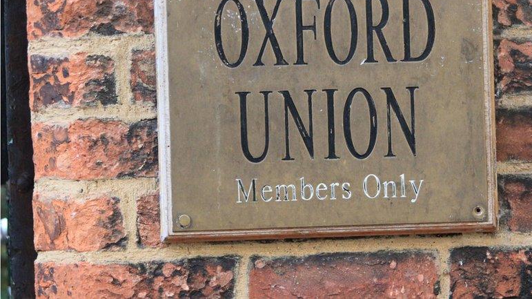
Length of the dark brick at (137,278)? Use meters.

0.22

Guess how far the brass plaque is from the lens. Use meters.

1.33

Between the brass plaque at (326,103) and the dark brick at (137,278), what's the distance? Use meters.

0.29

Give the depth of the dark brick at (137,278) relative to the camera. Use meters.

1.33

